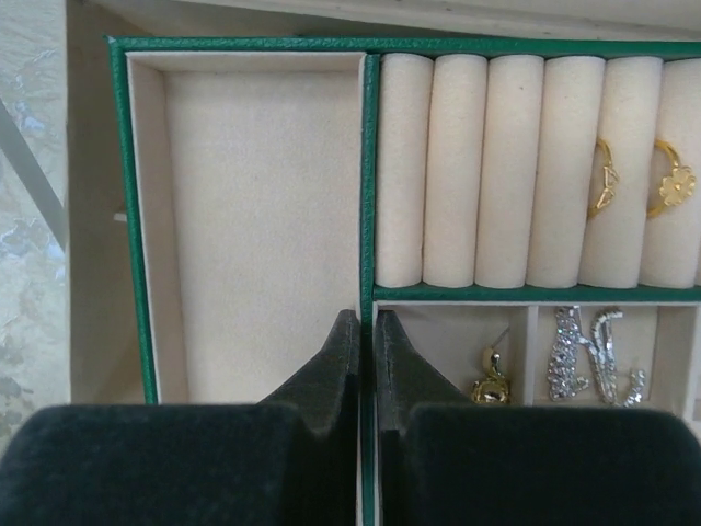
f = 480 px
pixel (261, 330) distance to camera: 6.2 inches
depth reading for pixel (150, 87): 5.3 inches
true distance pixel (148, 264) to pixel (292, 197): 1.8 inches
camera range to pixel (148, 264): 5.4 inches
